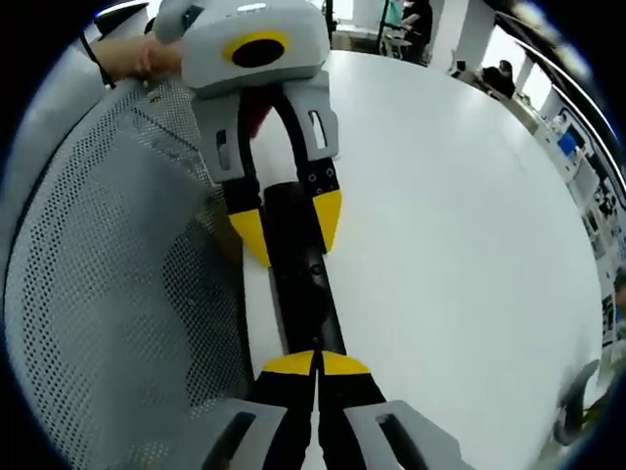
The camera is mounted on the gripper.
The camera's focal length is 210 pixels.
Operator: Is the small round button @ [315, 266] less than 280 mm out from the lens?
Robot: yep
Operator: Is the surface at [463, 241] less than 400 mm out from the lens?
Robot: yep
Operator: Is the remote @ [308, 294] less than 100 mm out from the lens?
Robot: nope
Operator: Is the surface at [439, 227] less than 340 mm out from the lens?
Robot: yep
Operator: Is the surface at [373, 183] less than 81 mm out from the lens?
Robot: nope
Operator: Is the surface at [284, 183] less than 100 mm out from the lens?
Robot: nope
Operator: How much distance separates the camera from the surface at [349, 201]?
Robot: 185 mm
Operator: distance from camera to the surface at [253, 286]?
Robot: 152 mm
